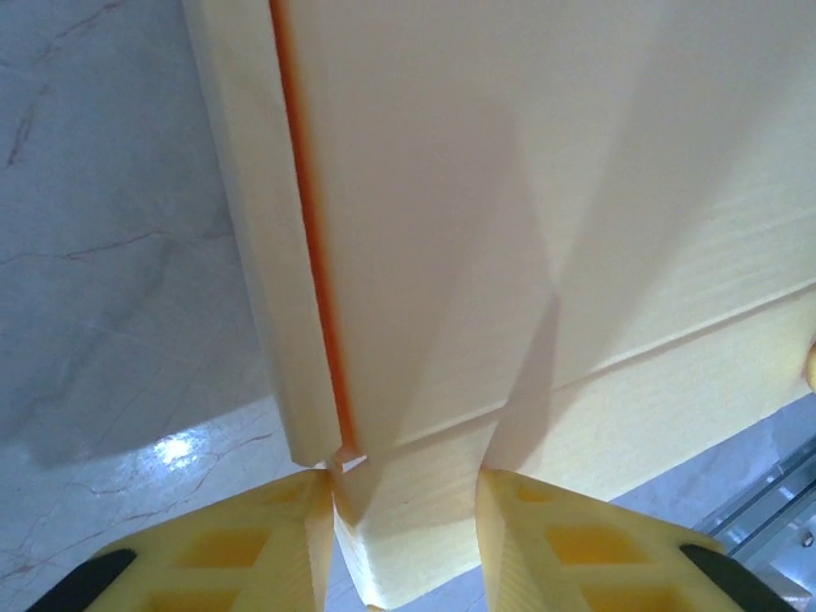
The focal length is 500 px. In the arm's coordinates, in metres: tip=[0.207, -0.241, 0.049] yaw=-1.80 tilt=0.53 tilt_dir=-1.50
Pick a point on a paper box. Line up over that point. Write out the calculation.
Paper box: at (510, 191)
Spot straight below the gripper: (405, 497)
Error right in the image ≈ 0.014 m
Error up in the image ≈ 0.056 m
Image right, in the arm's axes = (cos(yaw), sin(yaw)) = (cos(-1.80), sin(-1.80)) = (-0.227, -0.974)
Image up, in the arm's axes = (-sin(yaw), cos(yaw)) = (0.974, -0.227)
Move = error right * image right + error up * image up = 0.014 * (-0.227, -0.974) + 0.056 * (0.974, -0.227) = (0.051, -0.026) m
Target = tip + move = (0.207, -0.241) + (0.051, -0.026) = (0.258, -0.267) m
Length of the move = sqrt(0.051^2 + (-0.026)^2) = 0.057 m
Lined up already (within 0.02 m)? 0.057 >= 0.02, so no
